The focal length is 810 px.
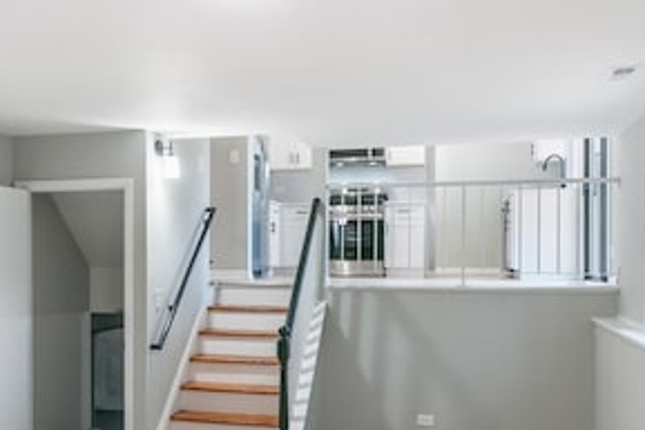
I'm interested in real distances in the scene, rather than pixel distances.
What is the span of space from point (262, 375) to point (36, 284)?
1834mm

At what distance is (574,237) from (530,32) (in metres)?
5.02

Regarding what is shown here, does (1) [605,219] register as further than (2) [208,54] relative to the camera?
Yes

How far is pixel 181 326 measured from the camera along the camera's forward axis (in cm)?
602

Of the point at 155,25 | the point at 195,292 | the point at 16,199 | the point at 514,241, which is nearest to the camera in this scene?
the point at 155,25

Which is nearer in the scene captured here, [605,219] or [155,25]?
[155,25]

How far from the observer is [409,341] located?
6160 millimetres

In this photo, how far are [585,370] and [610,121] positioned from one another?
1.78 m

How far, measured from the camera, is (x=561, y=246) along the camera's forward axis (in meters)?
8.03

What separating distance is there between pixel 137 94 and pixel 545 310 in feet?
11.1

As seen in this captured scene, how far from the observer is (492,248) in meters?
8.78

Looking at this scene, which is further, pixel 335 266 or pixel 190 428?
pixel 335 266

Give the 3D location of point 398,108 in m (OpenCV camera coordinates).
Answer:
(0.42, -0.60, 4.82)

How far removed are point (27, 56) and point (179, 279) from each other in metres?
2.89

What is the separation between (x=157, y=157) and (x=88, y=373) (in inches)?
87.2

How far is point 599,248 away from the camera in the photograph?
23.9 ft

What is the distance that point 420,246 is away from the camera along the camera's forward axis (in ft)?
30.1

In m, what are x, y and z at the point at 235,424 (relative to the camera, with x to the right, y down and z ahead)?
(-0.61, 1.47, 5.48)

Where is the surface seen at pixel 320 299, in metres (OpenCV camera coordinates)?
(-0.02, 0.66, 6.24)

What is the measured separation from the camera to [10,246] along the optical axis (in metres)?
5.17

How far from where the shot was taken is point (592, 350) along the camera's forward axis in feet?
19.5

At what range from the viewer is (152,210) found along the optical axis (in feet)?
17.8

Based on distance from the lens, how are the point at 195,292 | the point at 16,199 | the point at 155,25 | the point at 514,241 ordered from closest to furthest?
1. the point at 155,25
2. the point at 16,199
3. the point at 195,292
4. the point at 514,241
